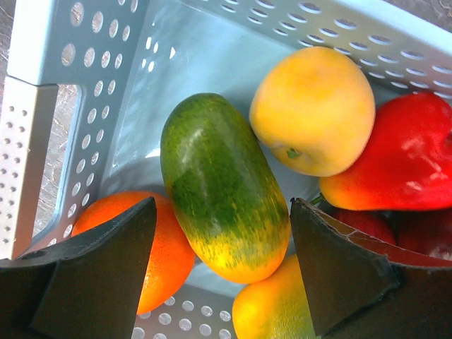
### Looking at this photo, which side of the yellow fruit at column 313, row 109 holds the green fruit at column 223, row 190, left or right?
left

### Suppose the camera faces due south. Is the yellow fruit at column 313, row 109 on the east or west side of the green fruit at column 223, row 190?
west

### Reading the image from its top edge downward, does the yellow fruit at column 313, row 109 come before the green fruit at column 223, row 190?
yes

